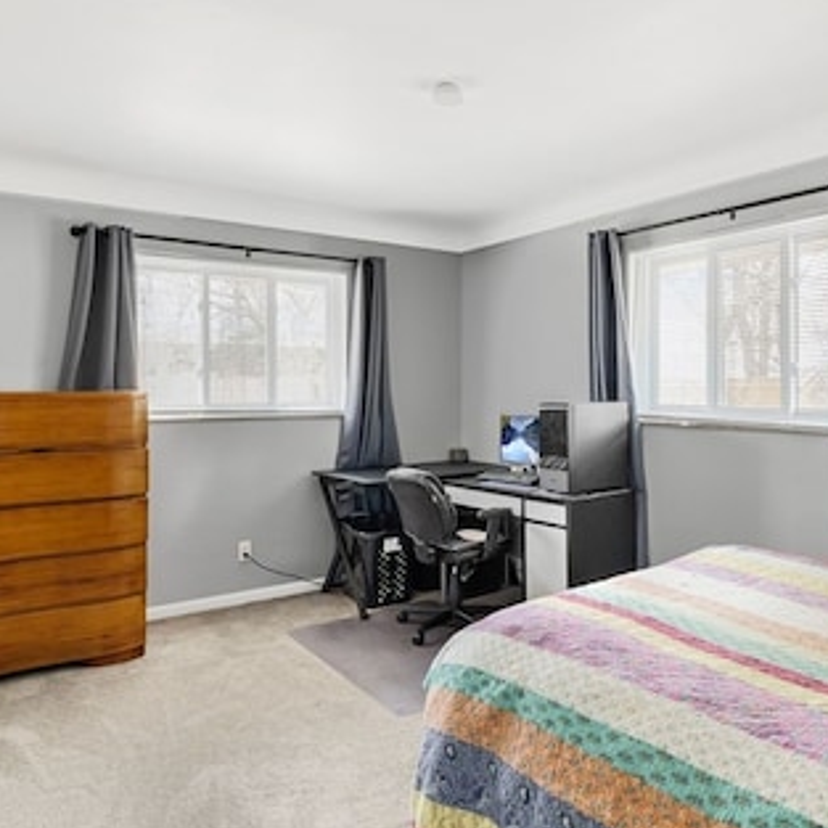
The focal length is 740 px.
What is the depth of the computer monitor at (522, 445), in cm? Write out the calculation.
Opposite edges: (524, 413), (525, 470)
Real size ≈ 34.9 cm
Size in the image = √((525 − 524)² + (470 − 413)²) = 57 px
Distance from the camera = focal length × real size / size in the image = 740 × 34.9 / 57 = 453.1 cm
